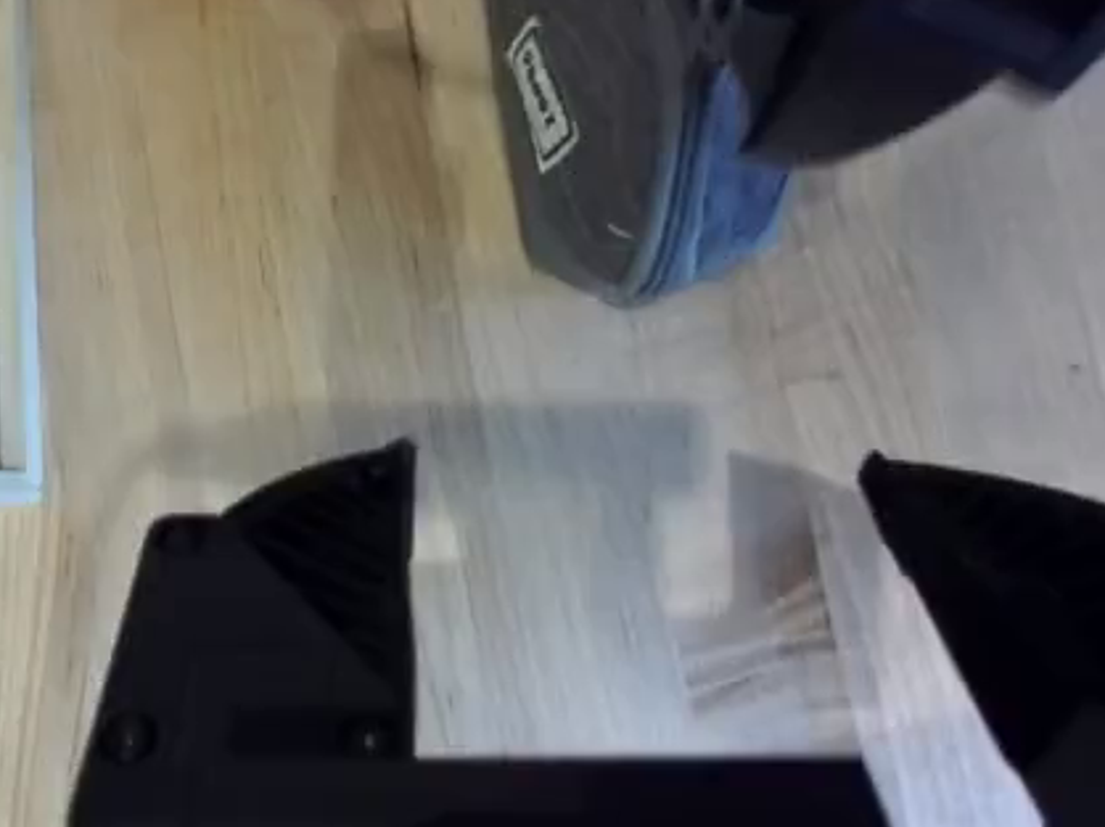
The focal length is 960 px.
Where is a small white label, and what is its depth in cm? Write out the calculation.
Pixel: (553, 130)
Opposite edges: (524, 26), (561, 159)
Apparent span = √((561 - 524)² + (159 - 26)²) = 138 px
True span ≈ 3.9 cm
Depth = focal length · true span / apparent span = 960 · 3.9 / 138 = 27.1 cm
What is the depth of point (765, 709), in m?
0.291
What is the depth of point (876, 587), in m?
0.291
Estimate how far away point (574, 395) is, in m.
0.302
